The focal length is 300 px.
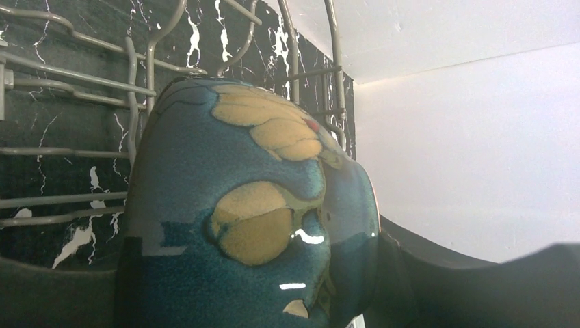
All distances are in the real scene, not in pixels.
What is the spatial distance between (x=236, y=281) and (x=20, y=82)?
0.462 ft

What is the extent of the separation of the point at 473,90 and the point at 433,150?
0.11 m

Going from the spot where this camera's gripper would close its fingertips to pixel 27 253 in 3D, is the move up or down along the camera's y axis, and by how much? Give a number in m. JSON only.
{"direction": "down", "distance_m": 0.020}

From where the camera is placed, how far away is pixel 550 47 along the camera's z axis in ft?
1.43

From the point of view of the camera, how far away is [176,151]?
0.07 m

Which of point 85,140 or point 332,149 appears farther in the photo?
point 85,140

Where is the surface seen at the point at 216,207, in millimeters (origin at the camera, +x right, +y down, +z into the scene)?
(-16, 9, 64)

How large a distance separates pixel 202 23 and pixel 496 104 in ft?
1.51

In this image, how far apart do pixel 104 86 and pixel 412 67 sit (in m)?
0.48

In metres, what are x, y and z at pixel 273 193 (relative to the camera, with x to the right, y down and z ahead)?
(-0.004, 0.006, 0.070)

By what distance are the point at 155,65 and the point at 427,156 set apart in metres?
0.46

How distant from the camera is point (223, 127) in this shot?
0.07m

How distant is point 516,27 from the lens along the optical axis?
1.253 ft

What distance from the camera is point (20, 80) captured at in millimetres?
129

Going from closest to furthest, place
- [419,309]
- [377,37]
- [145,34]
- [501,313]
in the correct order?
[501,313], [419,309], [145,34], [377,37]

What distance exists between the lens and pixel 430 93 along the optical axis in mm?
513

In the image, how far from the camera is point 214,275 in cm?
6.1

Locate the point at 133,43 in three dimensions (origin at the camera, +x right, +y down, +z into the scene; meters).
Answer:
(-0.094, -0.074, 0.175)

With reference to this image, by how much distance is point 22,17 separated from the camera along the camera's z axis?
131 mm

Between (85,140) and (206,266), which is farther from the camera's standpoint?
(85,140)

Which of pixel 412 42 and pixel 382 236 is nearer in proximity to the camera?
pixel 382 236

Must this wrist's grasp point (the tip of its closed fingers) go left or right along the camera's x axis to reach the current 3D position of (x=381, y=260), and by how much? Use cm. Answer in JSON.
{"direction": "right", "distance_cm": 3.5}

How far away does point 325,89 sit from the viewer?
1.418ft

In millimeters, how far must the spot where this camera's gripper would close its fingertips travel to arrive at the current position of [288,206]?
79

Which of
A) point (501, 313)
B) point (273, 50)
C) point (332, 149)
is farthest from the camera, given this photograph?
point (273, 50)

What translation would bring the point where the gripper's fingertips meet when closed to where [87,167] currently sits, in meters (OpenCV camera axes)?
(-0.096, -0.017, 0.002)

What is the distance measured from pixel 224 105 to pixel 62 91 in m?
0.12
